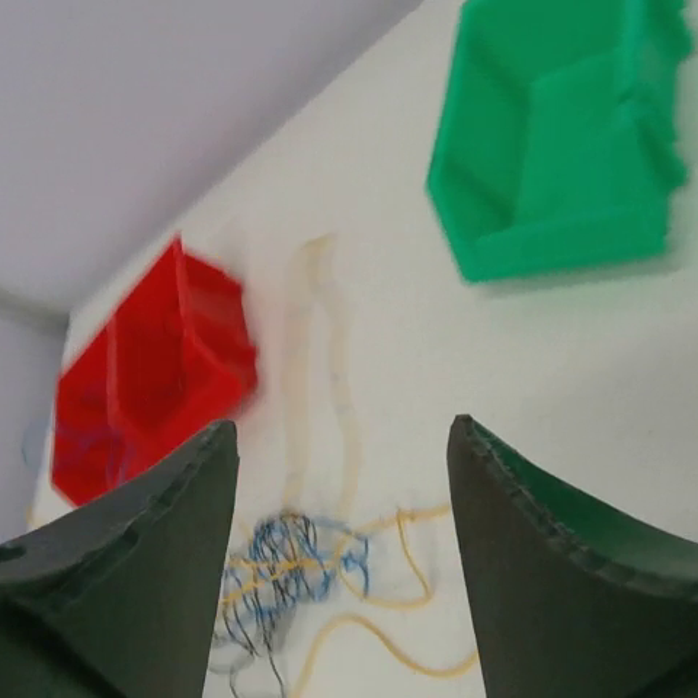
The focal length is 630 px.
How big is the sideways gap from the hand to the green plastic bin at (557, 173), and which way (centimetres)?
right 13.7
Distance from the jaw tips to the green plastic bin at (557, 173) along the approach axis (centimetres)? Leave out the unit.
26.5
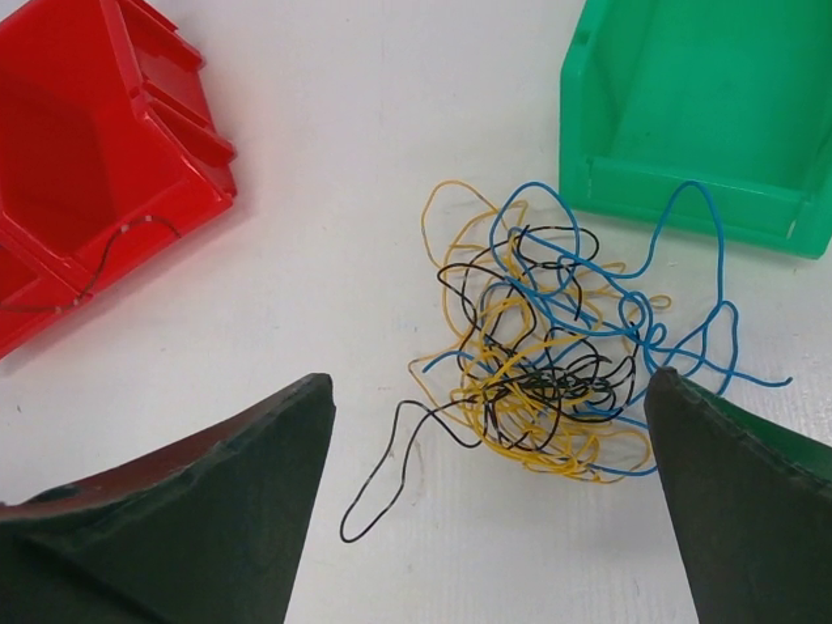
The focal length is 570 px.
How big is the sideways gap from the hand to the R-hand red bin at (79, 127), and which way (centimetres)?
left 30.9
Distance from the jaw tips to the R-hand red bin at (79, 127) along the approach axis (centimetres)? Leave out the unit.
29.2
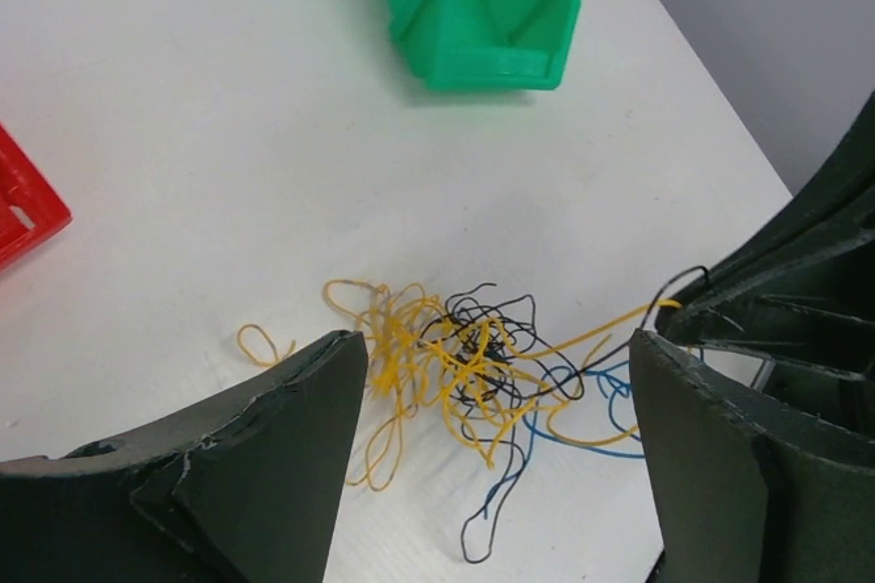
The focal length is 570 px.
How big is the sideways gap from the hand to the R-hand red bin at (3, 212), and which way (centimetres)?
left 19.6
Distance from the jaw tips to the R-hand red bin at (3, 212) along the approach axis (centimetres)? Leave out the unit.
7.9
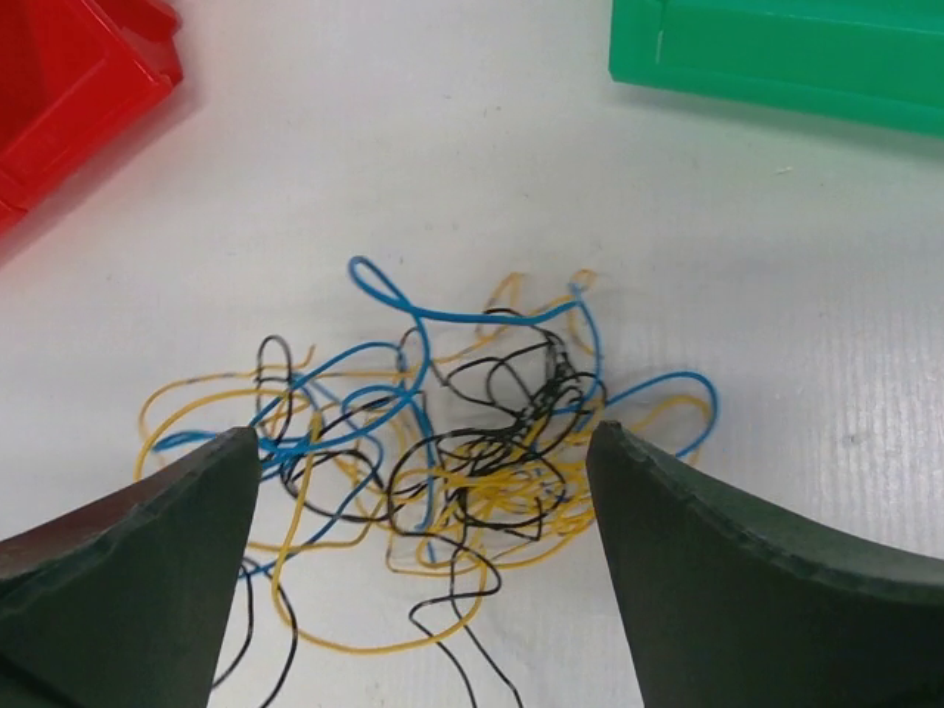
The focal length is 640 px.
How big is the sideways gap from the hand to the green plastic bin at (929, 67), and which way (centimetres)?
right 12.7
Distance from the jaw tips to the R-hand red bin at (12, 80) along the approach axis (centimetres)? Leave out the unit.
27.3
